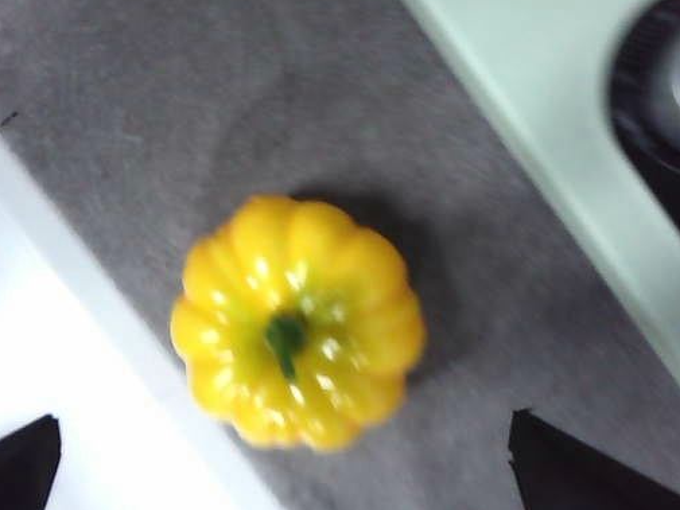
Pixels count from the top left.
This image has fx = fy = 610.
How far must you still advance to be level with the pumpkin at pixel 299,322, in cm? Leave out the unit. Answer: 5.8
